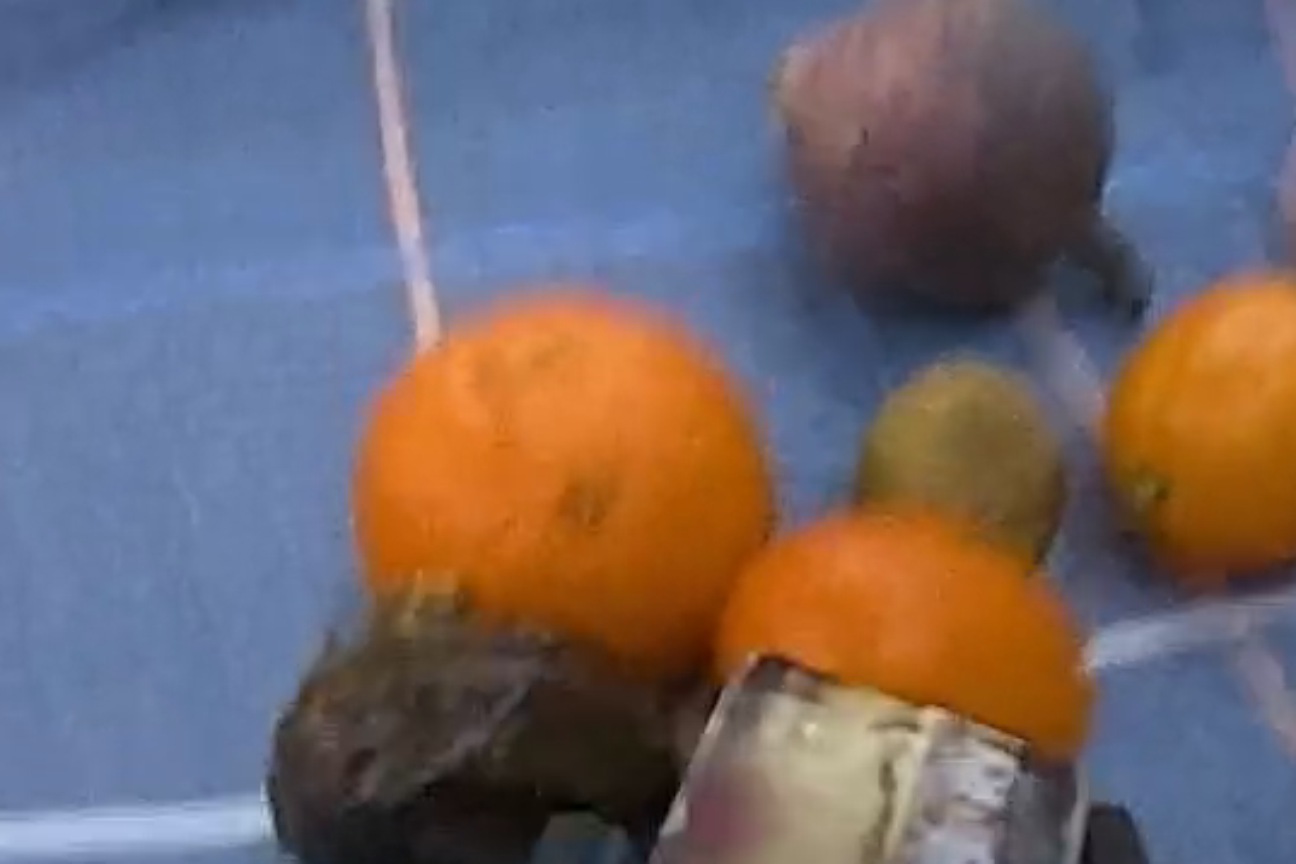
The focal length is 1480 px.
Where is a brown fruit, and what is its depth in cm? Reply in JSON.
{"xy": [952, 121], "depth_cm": 19.3}
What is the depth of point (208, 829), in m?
0.14
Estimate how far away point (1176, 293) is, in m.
0.23
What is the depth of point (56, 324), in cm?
19.4
